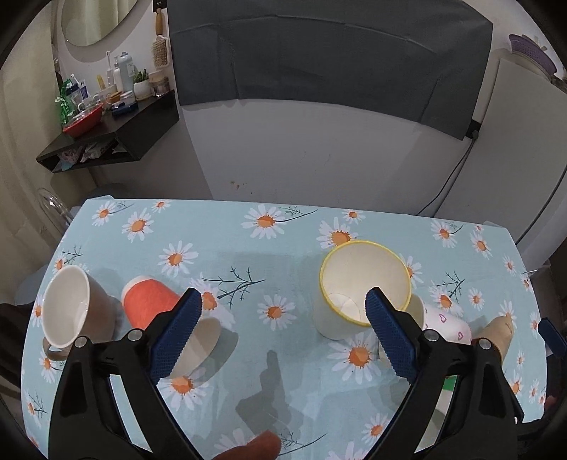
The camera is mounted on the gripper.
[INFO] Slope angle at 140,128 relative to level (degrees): 88
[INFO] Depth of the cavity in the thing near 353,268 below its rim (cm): 9
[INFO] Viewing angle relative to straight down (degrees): 40
